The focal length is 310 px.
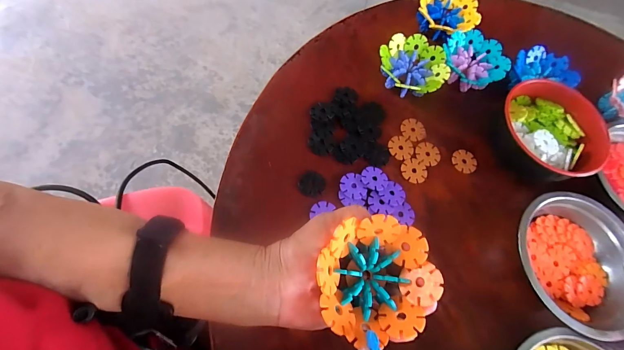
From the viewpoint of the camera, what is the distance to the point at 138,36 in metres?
1.014

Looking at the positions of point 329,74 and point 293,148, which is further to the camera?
point 329,74

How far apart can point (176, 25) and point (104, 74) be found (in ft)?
0.941

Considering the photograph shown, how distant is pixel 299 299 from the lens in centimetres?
21.5

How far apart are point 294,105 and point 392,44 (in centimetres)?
15.2

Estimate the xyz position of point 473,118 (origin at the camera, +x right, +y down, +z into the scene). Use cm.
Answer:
(22.1, -7.8, 42.4)

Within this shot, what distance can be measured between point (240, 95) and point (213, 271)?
0.871 metres

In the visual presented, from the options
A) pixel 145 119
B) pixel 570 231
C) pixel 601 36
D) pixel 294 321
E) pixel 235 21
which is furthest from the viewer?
pixel 235 21

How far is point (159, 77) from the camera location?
996 millimetres

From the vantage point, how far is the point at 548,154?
1.142ft

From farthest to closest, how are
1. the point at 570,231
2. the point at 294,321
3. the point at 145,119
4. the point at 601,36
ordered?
the point at 145,119 > the point at 601,36 > the point at 570,231 > the point at 294,321

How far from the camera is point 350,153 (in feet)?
1.234

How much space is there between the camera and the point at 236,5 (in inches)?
45.55

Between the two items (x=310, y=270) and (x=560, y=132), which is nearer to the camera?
(x=310, y=270)

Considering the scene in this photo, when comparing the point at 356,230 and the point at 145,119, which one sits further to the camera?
the point at 145,119

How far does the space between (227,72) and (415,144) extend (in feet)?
2.681

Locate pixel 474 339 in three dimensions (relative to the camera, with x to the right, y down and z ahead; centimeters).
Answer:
(17.0, 17.3, 32.5)

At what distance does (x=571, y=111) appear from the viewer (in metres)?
0.368

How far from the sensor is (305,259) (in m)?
0.217

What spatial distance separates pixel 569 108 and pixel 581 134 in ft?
0.113

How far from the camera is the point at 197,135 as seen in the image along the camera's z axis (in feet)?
3.072

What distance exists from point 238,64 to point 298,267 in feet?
3.157

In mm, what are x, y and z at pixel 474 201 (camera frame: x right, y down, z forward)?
(197, 32, 376)
